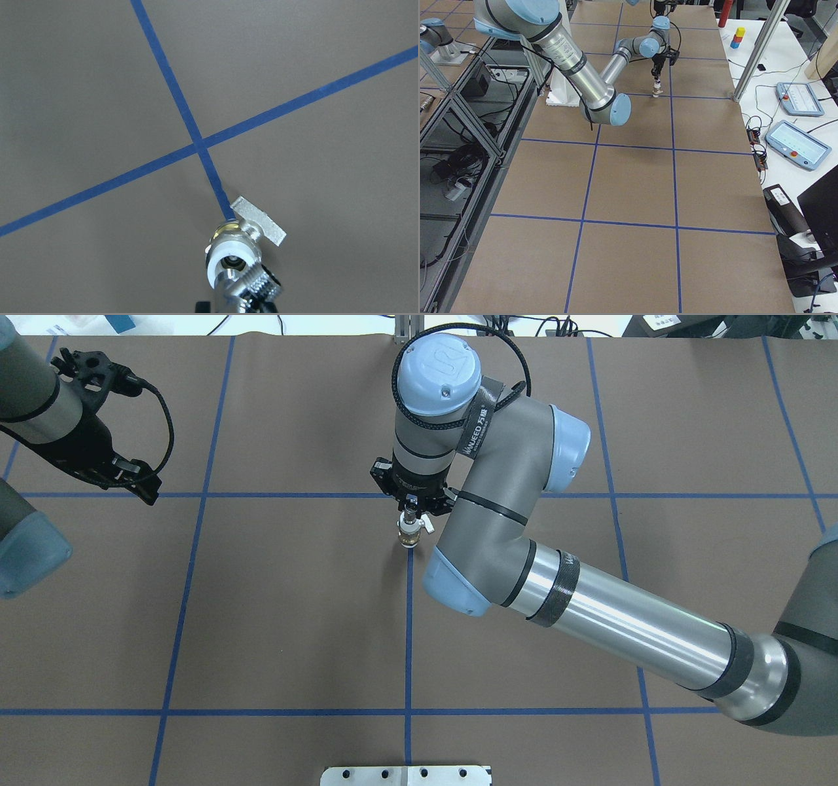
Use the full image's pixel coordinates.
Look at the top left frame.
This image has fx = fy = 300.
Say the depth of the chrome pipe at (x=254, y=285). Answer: The depth is 0.145 meters.
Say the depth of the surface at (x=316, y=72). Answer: The depth is 0.278 meters.
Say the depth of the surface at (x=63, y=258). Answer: The depth is 0.312 meters.
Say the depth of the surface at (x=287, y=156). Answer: The depth is 0.283 meters.
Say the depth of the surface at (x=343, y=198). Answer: The depth is 0.277 meters.
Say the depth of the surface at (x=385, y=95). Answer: The depth is 0.271 meters.
